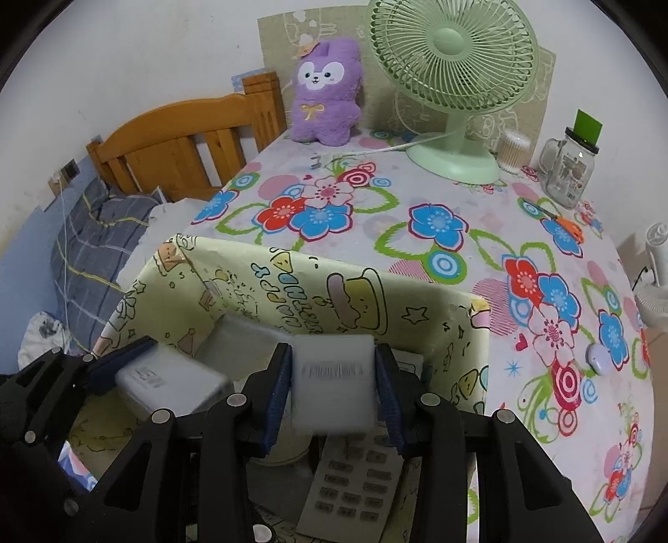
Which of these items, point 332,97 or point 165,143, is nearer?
point 332,97

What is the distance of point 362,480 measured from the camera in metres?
0.103

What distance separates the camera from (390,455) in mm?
110

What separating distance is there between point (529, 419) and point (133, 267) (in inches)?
23.15

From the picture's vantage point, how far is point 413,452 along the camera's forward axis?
65mm

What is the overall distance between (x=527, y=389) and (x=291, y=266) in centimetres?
21.4

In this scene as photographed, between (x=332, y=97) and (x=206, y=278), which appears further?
(x=332, y=97)

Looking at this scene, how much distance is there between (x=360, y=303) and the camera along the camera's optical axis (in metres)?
0.131

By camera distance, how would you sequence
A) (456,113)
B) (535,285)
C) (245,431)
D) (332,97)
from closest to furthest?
(245,431) < (535,285) < (456,113) < (332,97)

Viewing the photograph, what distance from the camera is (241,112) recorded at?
18.04 inches

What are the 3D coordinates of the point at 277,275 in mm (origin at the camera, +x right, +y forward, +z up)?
(-29, 136, 6)

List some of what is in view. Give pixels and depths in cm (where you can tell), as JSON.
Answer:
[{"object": "swab tub", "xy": [516, 150], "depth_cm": 32.7}, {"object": "green desk fan", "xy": [451, 84], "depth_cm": 20.7}, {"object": "small white disc", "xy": [599, 359]}, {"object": "purple plush", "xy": [326, 92], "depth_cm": 34.7}, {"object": "glass jar mug", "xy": [570, 171]}, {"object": "barcode", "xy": [332, 376], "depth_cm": 10.4}]

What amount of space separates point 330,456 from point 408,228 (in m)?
0.241

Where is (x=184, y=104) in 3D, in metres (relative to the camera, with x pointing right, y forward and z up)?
(-0.377, 0.454, 0.465)

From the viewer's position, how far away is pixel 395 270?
0.791 feet

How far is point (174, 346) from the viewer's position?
0.524ft

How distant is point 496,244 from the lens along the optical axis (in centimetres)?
25.6

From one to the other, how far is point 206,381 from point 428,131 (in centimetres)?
55.5
